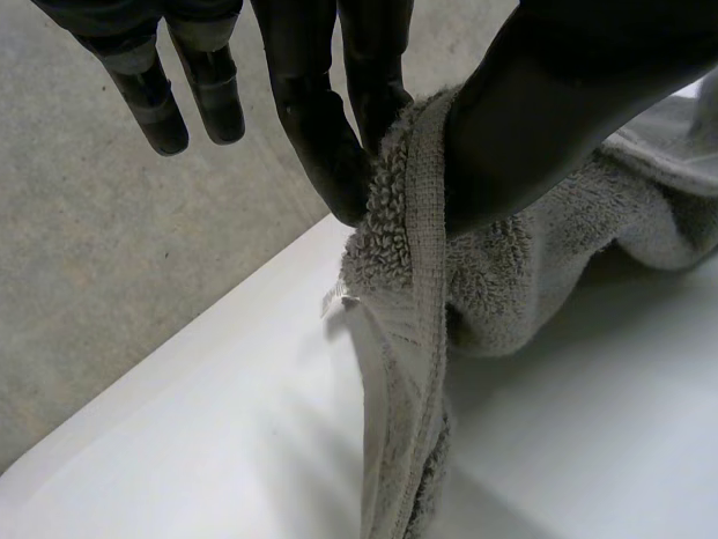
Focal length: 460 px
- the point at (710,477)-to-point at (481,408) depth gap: 75 mm
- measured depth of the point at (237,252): 700 mm
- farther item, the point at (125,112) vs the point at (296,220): the point at (296,220)
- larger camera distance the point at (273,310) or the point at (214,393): the point at (273,310)
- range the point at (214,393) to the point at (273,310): 129 mm
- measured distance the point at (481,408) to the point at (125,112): 589 mm
